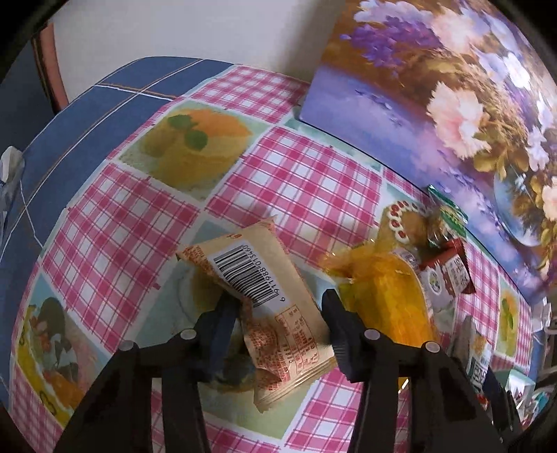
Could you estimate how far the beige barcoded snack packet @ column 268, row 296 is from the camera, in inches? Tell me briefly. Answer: Roughly 3.7 inches.
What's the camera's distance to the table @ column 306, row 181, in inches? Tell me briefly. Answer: Depth: 6.9 inches.
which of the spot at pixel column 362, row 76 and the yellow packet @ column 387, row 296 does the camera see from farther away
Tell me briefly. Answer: the spot at pixel column 362, row 76
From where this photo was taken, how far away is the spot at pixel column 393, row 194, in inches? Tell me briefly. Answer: About 7.5 inches from the camera.
